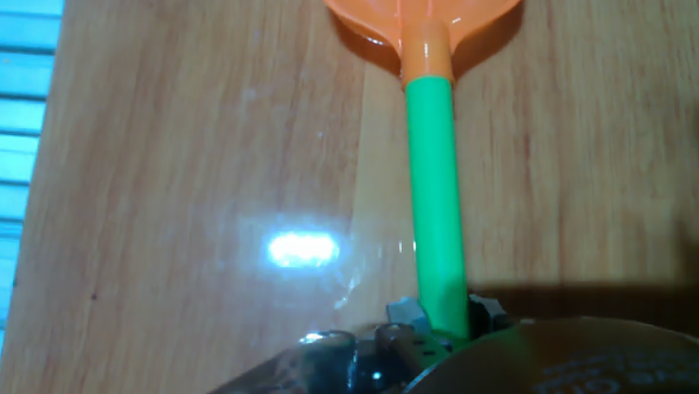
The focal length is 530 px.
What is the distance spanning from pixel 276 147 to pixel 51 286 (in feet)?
0.426

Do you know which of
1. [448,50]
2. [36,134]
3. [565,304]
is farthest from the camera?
[36,134]

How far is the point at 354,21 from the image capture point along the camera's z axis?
8.86 inches

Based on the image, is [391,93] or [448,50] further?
[391,93]

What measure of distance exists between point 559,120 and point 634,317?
0.099 meters

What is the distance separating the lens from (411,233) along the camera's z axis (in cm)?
26.2

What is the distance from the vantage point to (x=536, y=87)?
0.888 ft

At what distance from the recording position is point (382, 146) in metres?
0.269

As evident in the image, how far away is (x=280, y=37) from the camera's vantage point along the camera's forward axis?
28.1 cm

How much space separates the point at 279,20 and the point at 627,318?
22.6cm

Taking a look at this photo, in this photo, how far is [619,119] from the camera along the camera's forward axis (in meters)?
0.266

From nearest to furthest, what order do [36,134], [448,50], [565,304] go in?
[448,50]
[565,304]
[36,134]

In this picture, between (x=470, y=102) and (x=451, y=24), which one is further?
(x=470, y=102)

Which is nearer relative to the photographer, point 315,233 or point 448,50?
point 448,50

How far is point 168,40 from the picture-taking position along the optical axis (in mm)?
284

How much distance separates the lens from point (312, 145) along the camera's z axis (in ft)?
0.889

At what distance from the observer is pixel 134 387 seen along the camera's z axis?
0.258 m

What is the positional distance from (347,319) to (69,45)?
0.205 m

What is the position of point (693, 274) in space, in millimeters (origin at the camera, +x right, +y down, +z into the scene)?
(162, 36, 253)

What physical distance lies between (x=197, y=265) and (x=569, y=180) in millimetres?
187

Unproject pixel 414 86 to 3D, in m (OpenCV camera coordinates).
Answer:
(0.025, -0.043, 0.206)

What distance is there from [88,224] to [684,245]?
11.41 inches

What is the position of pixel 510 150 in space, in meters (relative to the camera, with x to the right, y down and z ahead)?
(0.080, -0.023, 0.266)
